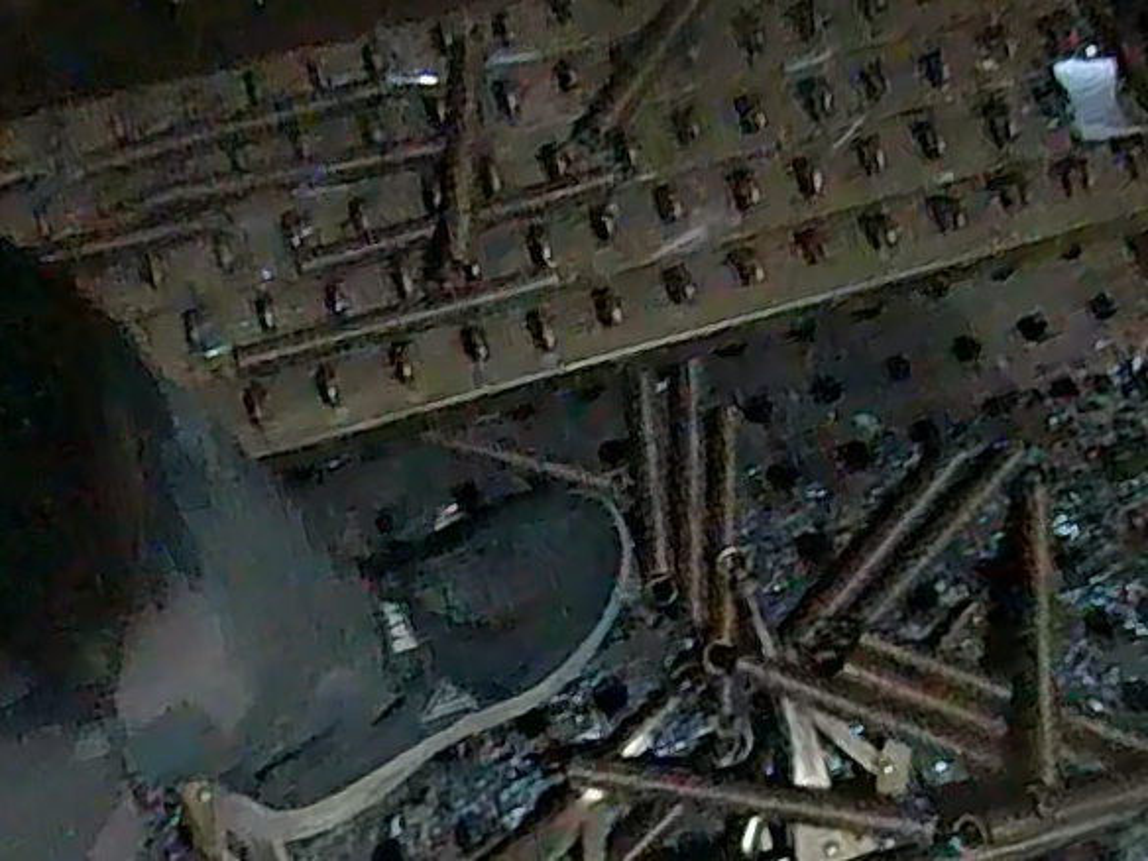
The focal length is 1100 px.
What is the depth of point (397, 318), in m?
0.663
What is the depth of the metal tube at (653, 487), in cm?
70.5
